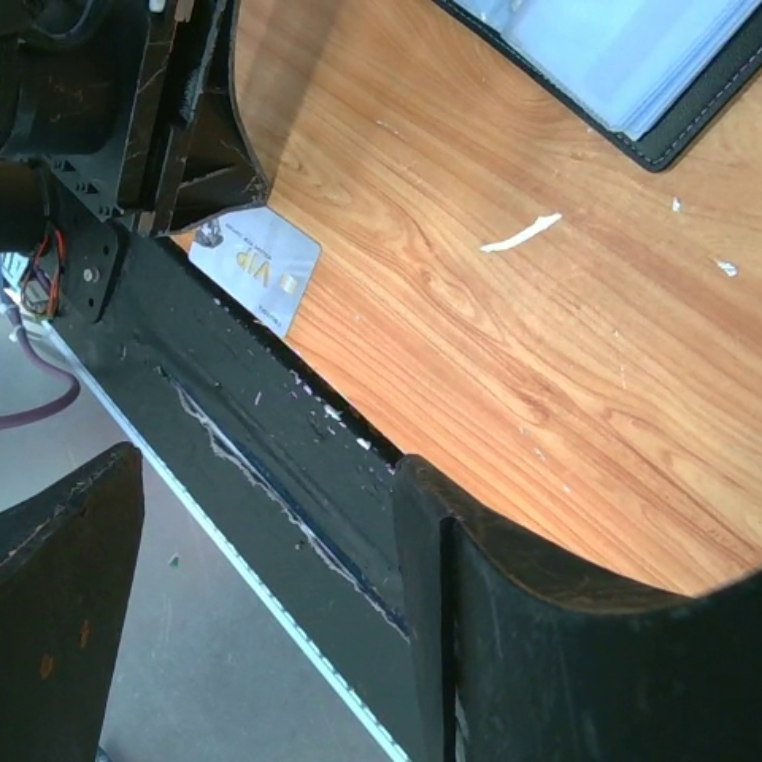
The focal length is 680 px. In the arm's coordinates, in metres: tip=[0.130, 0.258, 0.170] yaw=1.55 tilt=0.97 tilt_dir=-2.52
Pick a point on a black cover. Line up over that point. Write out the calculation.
Black cover: at (662, 146)
Spot straight below the gripper: (545, 373)
Gap right in the image ~ 0.038 m
Gap up in the image ~ 0.079 m
Image right, in the arm's axes = (cos(yaw), sin(yaw)) = (cos(1.55), sin(1.55)) = (0.021, 1.000)
Image up, in the arm's axes = (-sin(yaw), cos(yaw)) = (-1.000, 0.021)
Move = gap right * image right + gap up * image up = 0.038 * (0.021, 1.000) + 0.079 * (-1.000, 0.021) = (-0.078, 0.040) m
Goal = tip + move = (0.130, 0.258) + (-0.078, 0.040) = (0.052, 0.298) m
Distance to move = sqrt((-0.078)**2 + 0.040**2) = 0.088 m
Lined up before the move (within 0.02 m)? 0.088 >= 0.02, so no
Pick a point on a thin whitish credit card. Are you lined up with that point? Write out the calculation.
Thin whitish credit card: at (256, 253)
Spot straight below the gripper: (545, 373)
Gap right in the image ~ -0.156 m
Gap up in the image ~ 0.050 m
Image right, in the arm's axes = (cos(yaw), sin(yaw)) = (cos(1.55), sin(1.55)) = (0.021, 1.000)
Image up, in the arm's axes = (-sin(yaw), cos(yaw)) = (-1.000, 0.021)
Move = gap right * image right + gap up * image up = -0.156 * (0.021, 1.000) + 0.050 * (-1.000, 0.021) = (-0.053, -0.155) m
Goal = tip + move = (0.130, 0.258) + (-0.053, -0.155) = (0.077, 0.103) m
Distance to move = sqrt((-0.053)**2 + (-0.155)**2) = 0.164 m
Lined up (within 0.02 m)? 0.164 >= 0.02, so no
